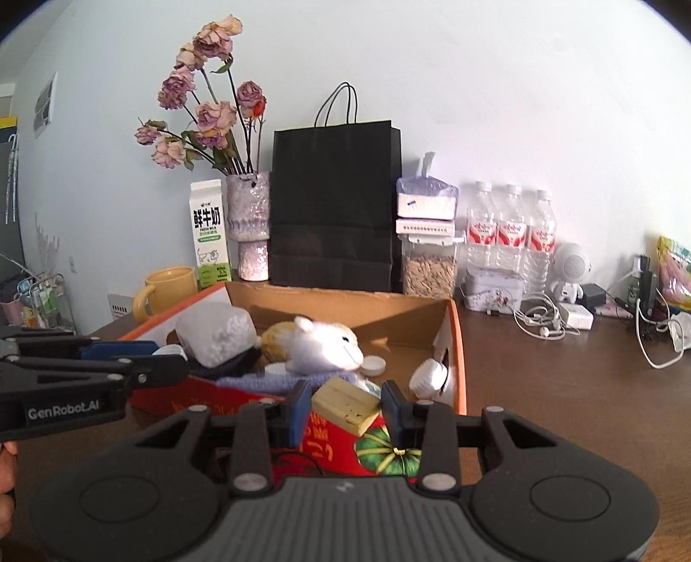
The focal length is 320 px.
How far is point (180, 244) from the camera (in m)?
0.880
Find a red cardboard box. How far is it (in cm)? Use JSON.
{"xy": [456, 346], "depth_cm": 27.0}
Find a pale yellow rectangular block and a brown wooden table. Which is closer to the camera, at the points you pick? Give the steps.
Pale yellow rectangular block: pixel (345, 404), depth ≈ 13.5 cm
Brown wooden table: pixel (561, 389), depth ≈ 31.1 cm
Comparison: 13.5 < 31.1
Closer to the camera: pale yellow rectangular block
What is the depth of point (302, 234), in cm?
62.3
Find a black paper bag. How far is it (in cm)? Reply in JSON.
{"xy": [334, 207], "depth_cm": 58.1}
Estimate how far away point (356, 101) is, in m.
0.568
